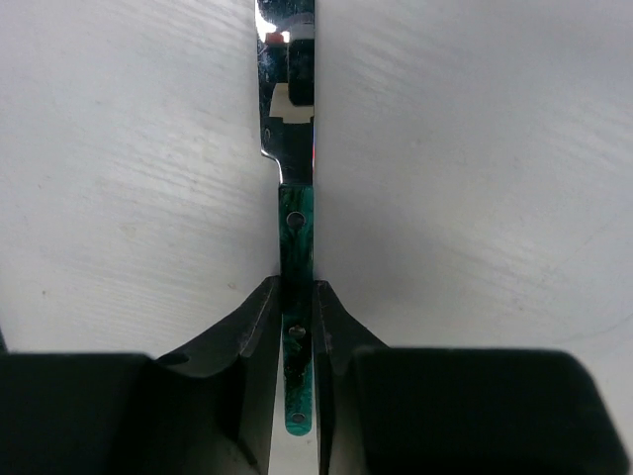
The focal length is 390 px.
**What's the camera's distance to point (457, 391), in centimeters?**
3.2 centimeters

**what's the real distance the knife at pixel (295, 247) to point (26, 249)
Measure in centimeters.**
10.1 centimeters

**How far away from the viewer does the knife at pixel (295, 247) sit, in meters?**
0.137 meters

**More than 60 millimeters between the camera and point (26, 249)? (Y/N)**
Y

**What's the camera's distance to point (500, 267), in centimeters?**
14.9 centimeters

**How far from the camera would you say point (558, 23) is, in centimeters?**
11.5 centimeters

